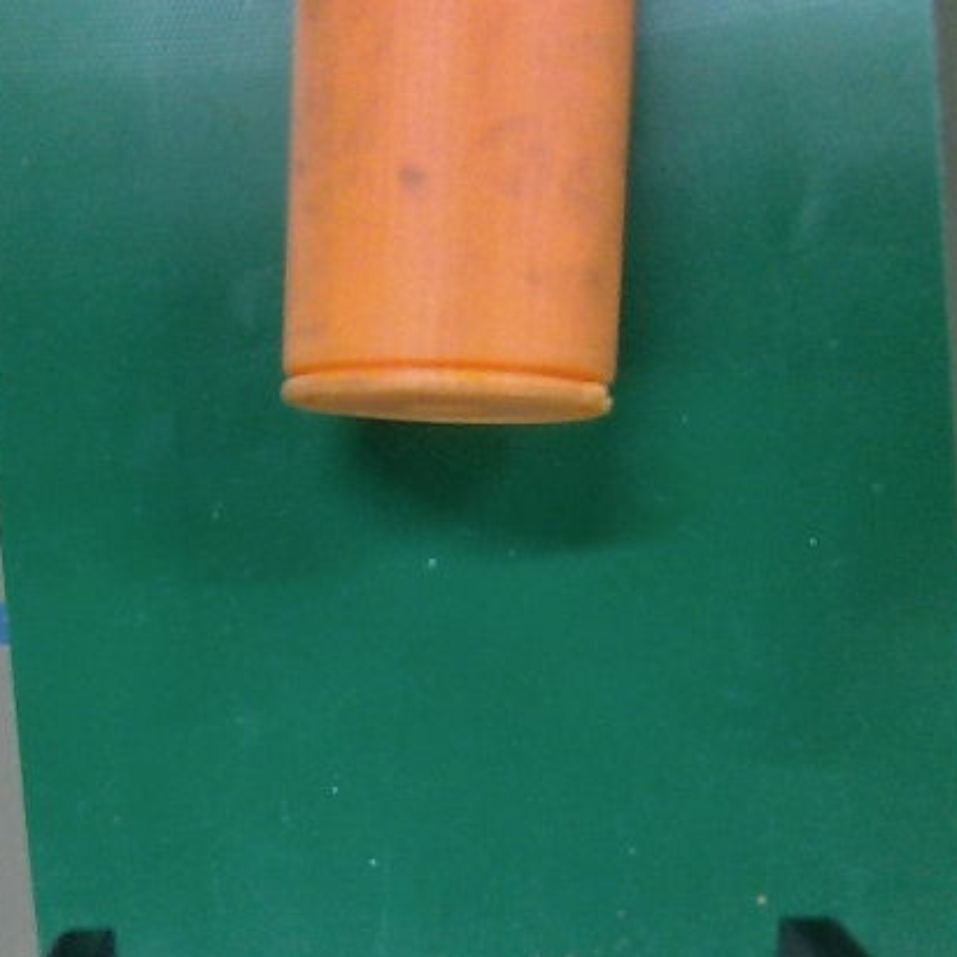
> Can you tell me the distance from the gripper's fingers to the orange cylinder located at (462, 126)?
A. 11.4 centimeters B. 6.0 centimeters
A
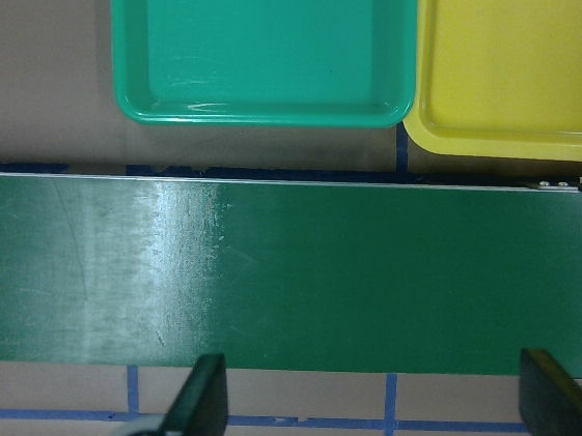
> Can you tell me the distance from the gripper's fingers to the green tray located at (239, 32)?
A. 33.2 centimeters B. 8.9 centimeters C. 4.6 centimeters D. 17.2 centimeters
A
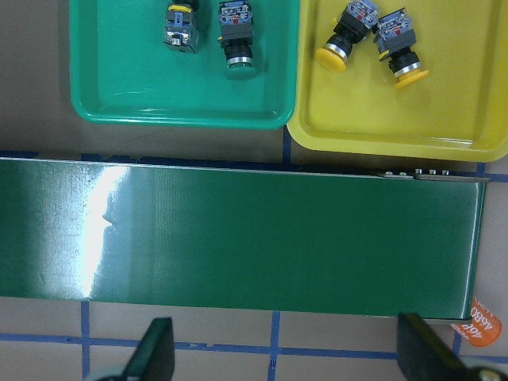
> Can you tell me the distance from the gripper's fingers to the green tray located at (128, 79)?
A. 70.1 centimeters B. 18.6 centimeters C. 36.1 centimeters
C
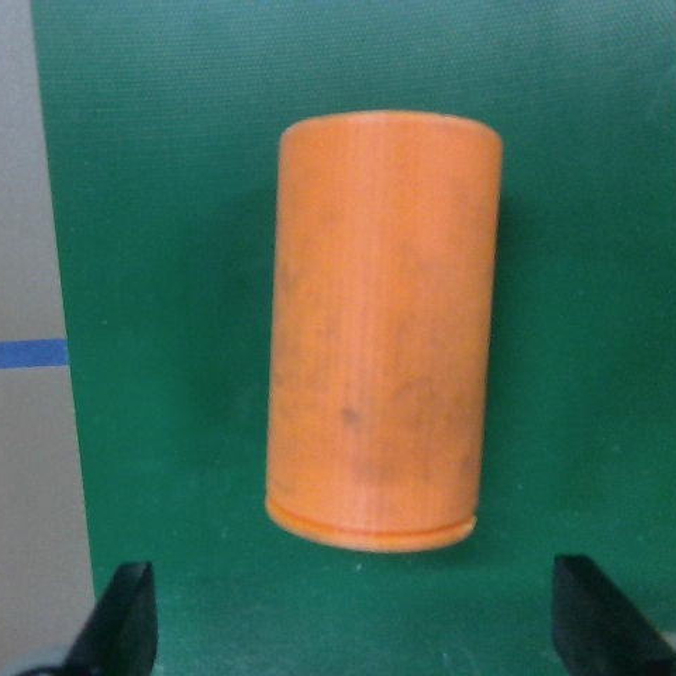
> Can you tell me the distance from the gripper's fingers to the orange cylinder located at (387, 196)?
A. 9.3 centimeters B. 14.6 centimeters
A
